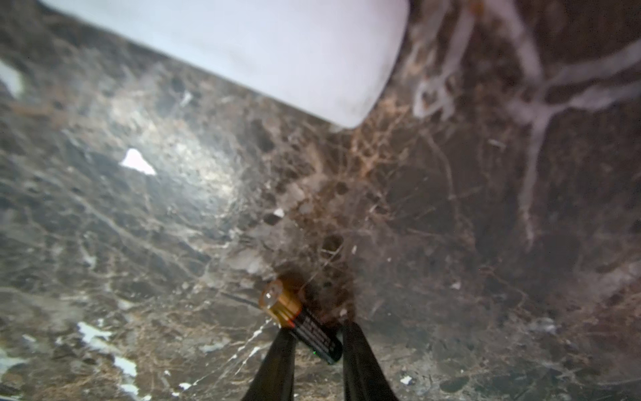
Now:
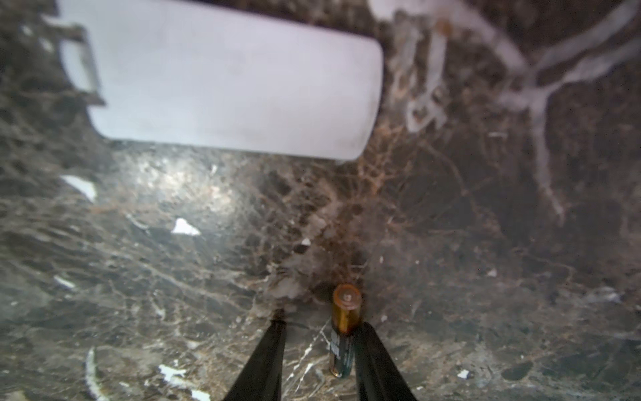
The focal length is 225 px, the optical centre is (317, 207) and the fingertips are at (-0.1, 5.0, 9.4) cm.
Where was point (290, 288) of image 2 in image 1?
[251, 261]
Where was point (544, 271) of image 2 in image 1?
[502, 292]
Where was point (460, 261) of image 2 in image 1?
[431, 267]
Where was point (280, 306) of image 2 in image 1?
[236, 279]
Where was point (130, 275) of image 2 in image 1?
[56, 206]
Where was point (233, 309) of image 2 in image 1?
[180, 272]
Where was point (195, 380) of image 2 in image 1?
[121, 346]
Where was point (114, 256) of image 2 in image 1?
[37, 177]
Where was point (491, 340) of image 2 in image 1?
[439, 351]
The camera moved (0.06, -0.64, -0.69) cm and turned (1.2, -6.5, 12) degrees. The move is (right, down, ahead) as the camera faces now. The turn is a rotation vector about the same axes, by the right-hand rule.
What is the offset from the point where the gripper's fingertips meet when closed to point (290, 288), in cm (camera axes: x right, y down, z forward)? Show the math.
Same point in image 1: (251, 261)
Lens distortion: small, but non-square pixels can throw off triangulation
Estimated depth: about 8.5 cm
Right of the camera: about -1.0 cm
Down from the camera: about 2.8 cm
Offset = (right, down, depth) - fingertips = (-1.0, 2.8, 8.5) - (-0.1, 5.0, 9.4) = (-0.9, -2.2, -0.9) cm
Would the fingertips close on that exact spot? no
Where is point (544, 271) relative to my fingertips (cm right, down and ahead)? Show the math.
Same point in image 1: (502, 292)
Lens distortion: small, but non-square pixels can throw off triangulation
Estimated depth: about 8.7 cm
Right of the camera: about 8.8 cm
Down from the camera: about 2.3 cm
Offset = (right, down, depth) - fingertips = (8.8, 2.3, 8.7) - (-0.1, 5.0, 9.4) = (8.9, -2.7, -0.7) cm
Would the fingertips close on that exact spot? no
